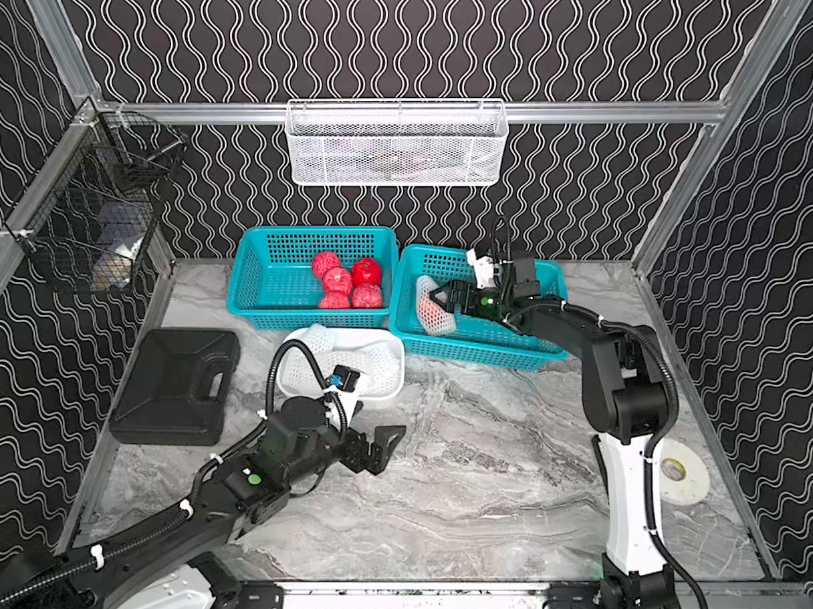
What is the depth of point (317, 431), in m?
0.62
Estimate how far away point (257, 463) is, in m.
0.65
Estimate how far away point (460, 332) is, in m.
1.10
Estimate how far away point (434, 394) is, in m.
1.01
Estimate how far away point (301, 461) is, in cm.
65.8
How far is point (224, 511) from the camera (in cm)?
55.9
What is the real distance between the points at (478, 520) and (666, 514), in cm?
32.5
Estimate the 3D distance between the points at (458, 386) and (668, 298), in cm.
56.6
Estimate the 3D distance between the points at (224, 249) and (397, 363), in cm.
56.7
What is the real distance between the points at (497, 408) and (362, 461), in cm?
37.3
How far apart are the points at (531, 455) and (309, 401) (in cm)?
48.8
